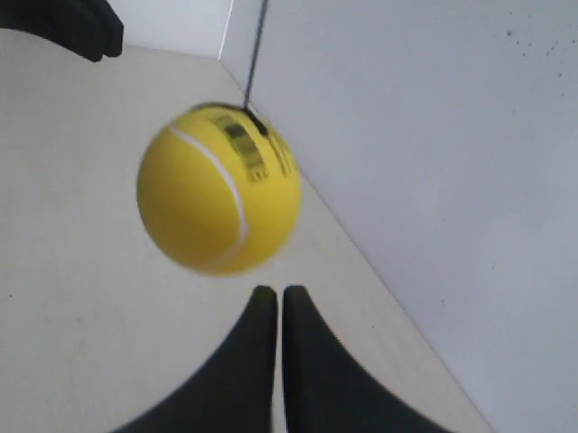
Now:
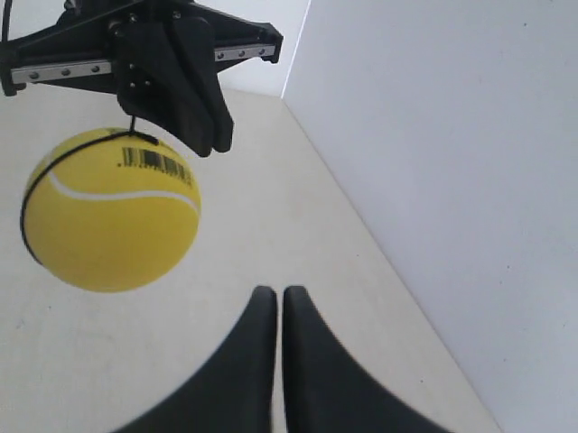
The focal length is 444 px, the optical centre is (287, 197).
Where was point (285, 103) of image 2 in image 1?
[223, 64]
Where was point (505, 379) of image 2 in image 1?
[443, 317]
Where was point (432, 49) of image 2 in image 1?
[369, 14]
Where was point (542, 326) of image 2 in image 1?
[474, 270]
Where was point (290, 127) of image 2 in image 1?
[230, 90]
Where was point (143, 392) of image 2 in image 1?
[120, 367]
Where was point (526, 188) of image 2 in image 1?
[458, 150]
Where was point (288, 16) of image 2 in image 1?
out of view
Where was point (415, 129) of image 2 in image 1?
[357, 94]
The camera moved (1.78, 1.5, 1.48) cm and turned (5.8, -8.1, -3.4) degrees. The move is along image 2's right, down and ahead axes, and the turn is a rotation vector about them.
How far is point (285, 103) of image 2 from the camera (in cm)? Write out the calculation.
Same point in image 1: (223, 64)
Lens distortion: small
Corrected for the turn = (223, 64) rotated by (-5.8, 8.1, 3.4) degrees = (293, 111)
Parallax in x = 293 - 285 = 8 px, too small to triangulate
Depth by eye: about 92.5 cm
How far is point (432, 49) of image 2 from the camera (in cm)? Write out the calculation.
Same point in image 1: (369, 14)
Lens distortion: small
Corrected for the turn = (369, 14) rotated by (-5.8, 8.1, 3.4) degrees = (442, 66)
Parallax in y = 66 - 49 = 17 px
Pixels from centre = 66 - 197 = -131 px
Depth = (focal length * move down - pixels from centre * move ahead) / parallax = (444 * 1.5 - (-131) * 1.48) / 17 = (666 - (-193.88)) / 17 = 859.88 / 17 = 50.6 cm
